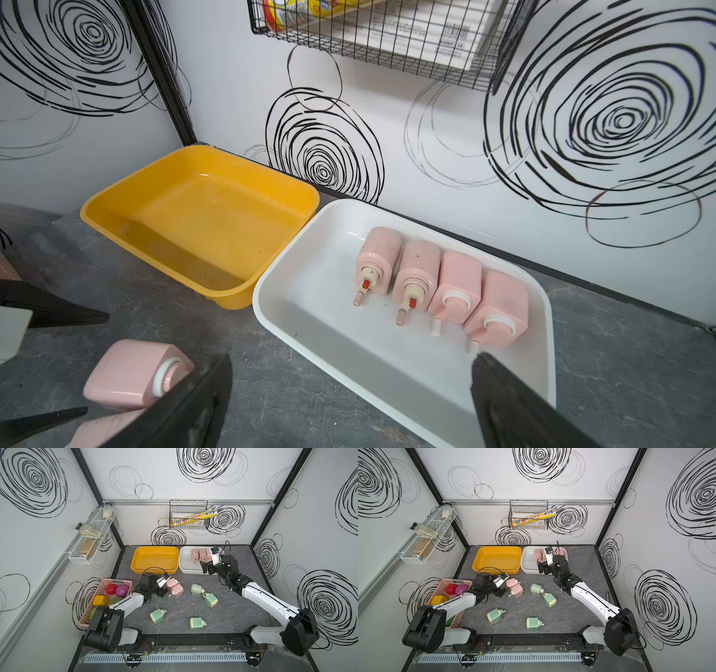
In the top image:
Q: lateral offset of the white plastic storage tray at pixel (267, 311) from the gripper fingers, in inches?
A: Just about 4.4 in left.
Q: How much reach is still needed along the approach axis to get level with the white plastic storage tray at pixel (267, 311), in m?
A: 0.186 m from the fingertips.
